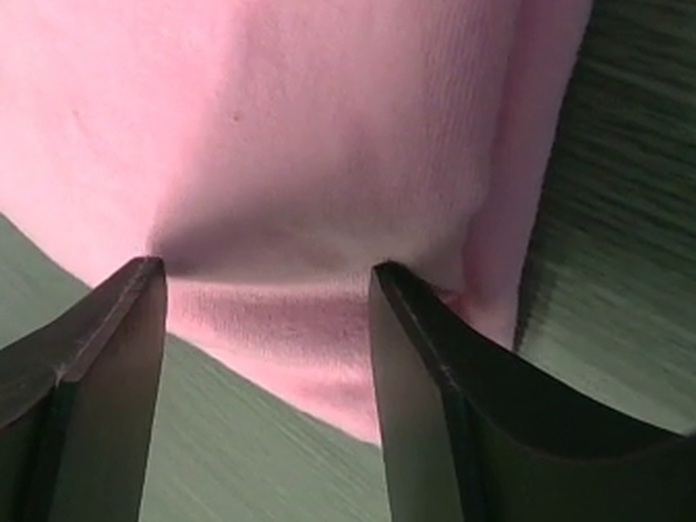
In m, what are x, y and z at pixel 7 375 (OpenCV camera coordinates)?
(-0.037, 0.013, 0.087)

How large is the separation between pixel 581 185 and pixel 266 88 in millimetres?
58

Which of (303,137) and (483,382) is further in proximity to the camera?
(303,137)

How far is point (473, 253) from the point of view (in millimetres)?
141

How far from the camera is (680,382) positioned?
0.135 metres

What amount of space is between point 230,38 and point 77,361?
0.079m

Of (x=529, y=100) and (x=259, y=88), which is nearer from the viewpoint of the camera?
(x=529, y=100)

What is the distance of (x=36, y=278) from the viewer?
0.330 m

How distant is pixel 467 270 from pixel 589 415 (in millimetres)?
63

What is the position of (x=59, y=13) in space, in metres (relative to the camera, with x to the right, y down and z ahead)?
(-0.069, -0.059, 0.183)

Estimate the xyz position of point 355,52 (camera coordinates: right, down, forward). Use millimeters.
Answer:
(1, -34, 131)

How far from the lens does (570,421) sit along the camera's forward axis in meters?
0.078

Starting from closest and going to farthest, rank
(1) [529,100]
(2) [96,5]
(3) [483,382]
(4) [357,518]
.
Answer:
1. (3) [483,382]
2. (1) [529,100]
3. (2) [96,5]
4. (4) [357,518]

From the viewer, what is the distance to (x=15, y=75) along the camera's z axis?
20.4 centimetres

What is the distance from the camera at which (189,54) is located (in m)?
0.159

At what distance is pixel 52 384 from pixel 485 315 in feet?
0.275

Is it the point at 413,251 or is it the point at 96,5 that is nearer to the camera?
the point at 413,251

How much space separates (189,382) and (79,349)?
0.561 feet

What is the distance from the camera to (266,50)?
0.144 meters

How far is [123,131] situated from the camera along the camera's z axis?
0.181 metres

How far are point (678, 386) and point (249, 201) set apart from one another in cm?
8.1

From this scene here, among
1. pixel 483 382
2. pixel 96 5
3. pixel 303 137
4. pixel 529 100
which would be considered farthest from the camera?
pixel 96 5

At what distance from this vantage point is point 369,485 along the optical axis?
0.695 ft
